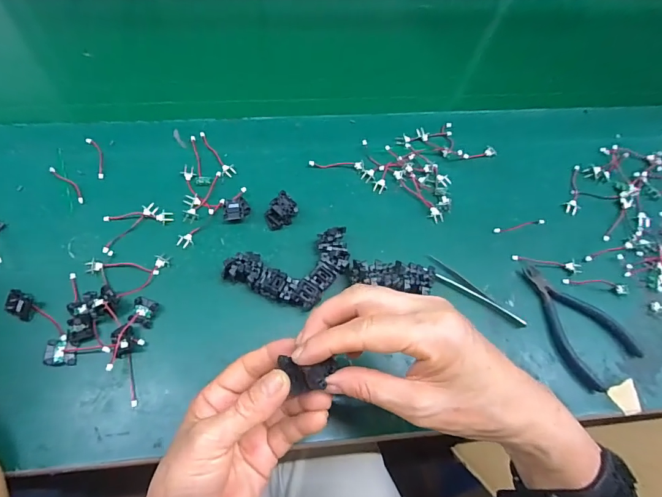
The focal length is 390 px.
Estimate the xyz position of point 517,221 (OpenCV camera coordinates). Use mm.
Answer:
(196, -29, 438)

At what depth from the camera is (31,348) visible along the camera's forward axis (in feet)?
1.01

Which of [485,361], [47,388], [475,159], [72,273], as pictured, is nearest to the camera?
[485,361]

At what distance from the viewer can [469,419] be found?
0.733 ft

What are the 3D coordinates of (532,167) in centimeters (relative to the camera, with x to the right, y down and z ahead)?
(23.3, -9.5, 48.4)

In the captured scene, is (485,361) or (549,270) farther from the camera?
(549,270)

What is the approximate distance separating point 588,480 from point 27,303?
16.74 inches

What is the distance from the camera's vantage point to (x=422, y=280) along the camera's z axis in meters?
0.37

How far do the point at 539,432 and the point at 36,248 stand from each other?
428 millimetres

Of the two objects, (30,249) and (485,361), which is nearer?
(485,361)

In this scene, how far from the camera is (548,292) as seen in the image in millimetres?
401

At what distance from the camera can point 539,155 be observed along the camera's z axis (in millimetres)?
495

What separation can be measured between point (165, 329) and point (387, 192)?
0.869ft

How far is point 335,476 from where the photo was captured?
0.43 m

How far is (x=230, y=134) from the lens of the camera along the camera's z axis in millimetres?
436

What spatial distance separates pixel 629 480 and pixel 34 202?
1.717 feet

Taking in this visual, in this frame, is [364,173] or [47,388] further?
[364,173]

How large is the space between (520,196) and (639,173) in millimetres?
148

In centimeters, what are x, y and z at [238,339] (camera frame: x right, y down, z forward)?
(-8.4, 8.1, 34.0)

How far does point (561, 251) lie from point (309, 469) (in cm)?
35.8

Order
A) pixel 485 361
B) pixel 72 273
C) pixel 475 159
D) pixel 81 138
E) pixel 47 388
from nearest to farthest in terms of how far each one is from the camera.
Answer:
1. pixel 485 361
2. pixel 47 388
3. pixel 72 273
4. pixel 81 138
5. pixel 475 159

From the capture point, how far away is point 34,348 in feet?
1.01

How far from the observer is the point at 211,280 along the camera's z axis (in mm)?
360
